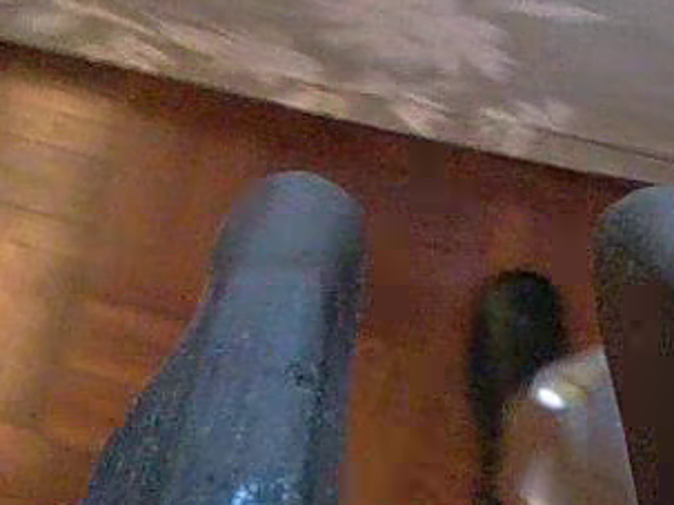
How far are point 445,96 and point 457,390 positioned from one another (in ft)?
1.038

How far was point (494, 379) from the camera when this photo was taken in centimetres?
62.2

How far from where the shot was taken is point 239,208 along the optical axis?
0.318 ft

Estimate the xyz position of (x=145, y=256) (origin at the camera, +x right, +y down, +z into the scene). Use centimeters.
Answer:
(-14.1, 0.2, 67.0)

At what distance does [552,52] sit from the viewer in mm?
321

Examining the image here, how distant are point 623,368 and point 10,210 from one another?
0.645 meters

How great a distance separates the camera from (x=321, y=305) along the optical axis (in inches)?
3.00

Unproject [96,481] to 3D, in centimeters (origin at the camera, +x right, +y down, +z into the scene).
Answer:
(-1.7, 1.6, 6.7)

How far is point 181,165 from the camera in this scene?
26.15 inches

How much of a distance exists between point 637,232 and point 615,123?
0.967 feet

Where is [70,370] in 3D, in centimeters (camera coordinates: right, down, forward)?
(-19.5, 8.5, 67.9)

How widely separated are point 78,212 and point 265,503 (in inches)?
25.34

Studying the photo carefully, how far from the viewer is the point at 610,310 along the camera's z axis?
0.100 m

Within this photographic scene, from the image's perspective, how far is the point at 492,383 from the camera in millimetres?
622

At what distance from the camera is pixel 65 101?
66.9cm

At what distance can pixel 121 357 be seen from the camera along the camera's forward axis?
67.4cm

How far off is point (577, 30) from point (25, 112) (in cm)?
49.0
